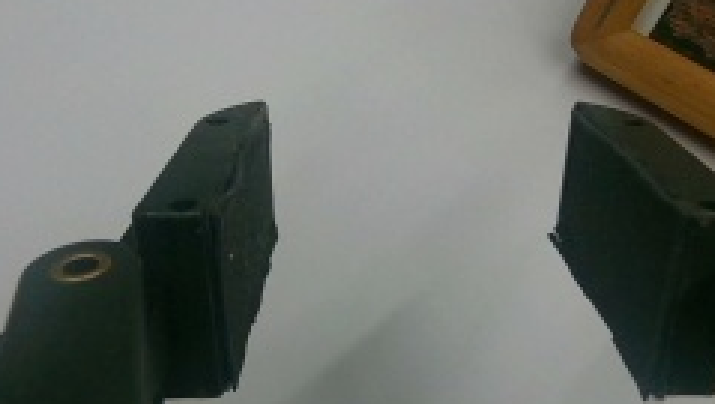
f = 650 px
### Compute the depth of point [348, 49] in camera coordinates.
A) 19.1 centimeters B) 11.8 centimeters
A

### What's the camera's distance to point [393, 279]?
A) 31.6 centimeters B) 14.6 centimeters C) 6.7 centimeters
B

### Say the depth of point [252, 184].
A) 9.4 centimeters B) 4.5 centimeters
A

### How far does the camera sit from point [297, 127]?
A) 17.1 centimeters B) 8.6 centimeters
A

### What's the depth of point [94, 55] in this frame?
A) 17.9 centimeters B) 8.2 centimeters
A

### Point [264, 4] — depth?
A) 40.6 centimeters B) 20.0 centimeters
B

